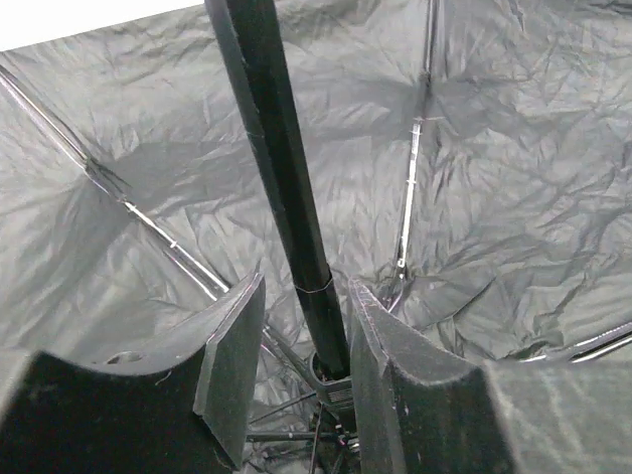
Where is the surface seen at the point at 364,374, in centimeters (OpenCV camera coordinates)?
(1.1, 3.1, 8.8)

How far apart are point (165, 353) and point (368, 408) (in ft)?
0.141

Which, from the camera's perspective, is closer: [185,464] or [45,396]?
[45,396]

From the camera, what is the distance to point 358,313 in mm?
106

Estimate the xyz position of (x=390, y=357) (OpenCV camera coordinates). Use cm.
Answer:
(1.4, 2.3, 7.5)

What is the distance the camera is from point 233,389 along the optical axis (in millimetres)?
98

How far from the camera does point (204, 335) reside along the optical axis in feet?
0.290

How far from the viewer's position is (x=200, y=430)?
0.235ft

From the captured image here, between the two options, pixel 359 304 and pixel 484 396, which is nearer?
pixel 484 396

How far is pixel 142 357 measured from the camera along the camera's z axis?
0.072 meters

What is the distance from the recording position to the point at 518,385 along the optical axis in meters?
0.032

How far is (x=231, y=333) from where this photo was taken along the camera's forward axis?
0.094m

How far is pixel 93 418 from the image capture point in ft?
0.143

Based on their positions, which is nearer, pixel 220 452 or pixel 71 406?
pixel 71 406

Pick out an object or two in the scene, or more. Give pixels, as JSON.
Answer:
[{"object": "shaft", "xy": [275, 145]}]

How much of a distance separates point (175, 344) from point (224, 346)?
11 millimetres

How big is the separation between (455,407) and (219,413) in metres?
0.060
